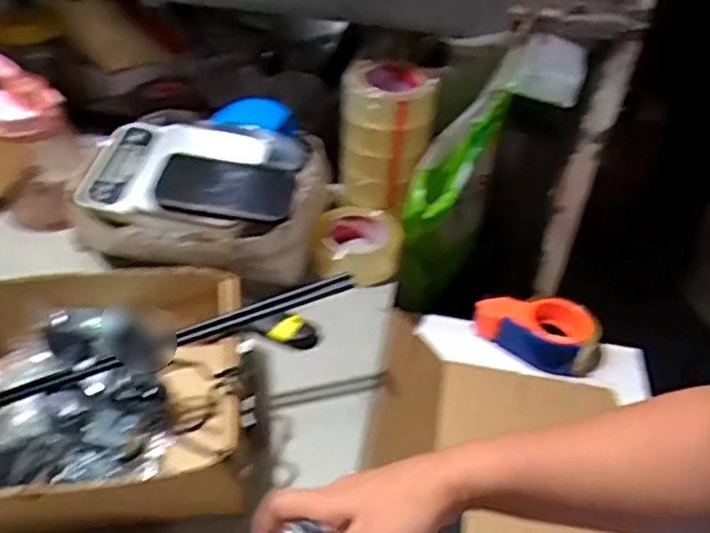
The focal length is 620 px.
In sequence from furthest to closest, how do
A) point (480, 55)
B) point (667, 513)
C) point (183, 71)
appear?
1. point (183, 71)
2. point (480, 55)
3. point (667, 513)

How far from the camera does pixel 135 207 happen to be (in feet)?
2.420

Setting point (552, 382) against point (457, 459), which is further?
point (552, 382)

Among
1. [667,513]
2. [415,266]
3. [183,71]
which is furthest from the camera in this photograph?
[183,71]

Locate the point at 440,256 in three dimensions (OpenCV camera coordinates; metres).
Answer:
(0.128, -0.015, 0.933)

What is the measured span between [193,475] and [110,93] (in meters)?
0.936

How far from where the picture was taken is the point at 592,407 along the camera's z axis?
767 mm

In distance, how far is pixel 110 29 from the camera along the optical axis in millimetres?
1155

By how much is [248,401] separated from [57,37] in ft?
3.151

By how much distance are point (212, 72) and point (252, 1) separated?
362mm

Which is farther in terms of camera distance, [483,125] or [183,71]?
[183,71]

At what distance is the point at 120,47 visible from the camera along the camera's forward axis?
3.848ft

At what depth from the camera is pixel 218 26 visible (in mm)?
1360

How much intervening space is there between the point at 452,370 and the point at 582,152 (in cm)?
33.3

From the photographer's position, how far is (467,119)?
2.548ft

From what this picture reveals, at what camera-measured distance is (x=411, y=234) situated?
787mm

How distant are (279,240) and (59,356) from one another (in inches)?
10.27

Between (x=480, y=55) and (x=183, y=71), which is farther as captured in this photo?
(x=183, y=71)

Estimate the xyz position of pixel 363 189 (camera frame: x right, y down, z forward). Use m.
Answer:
(0.012, -0.106, 0.862)

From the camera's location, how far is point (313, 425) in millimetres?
627

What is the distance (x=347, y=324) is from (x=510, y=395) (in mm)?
223

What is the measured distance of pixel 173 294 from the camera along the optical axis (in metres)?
0.641

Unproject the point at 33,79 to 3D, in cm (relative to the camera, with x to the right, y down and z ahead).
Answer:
(-40.5, -23.5, 78.4)
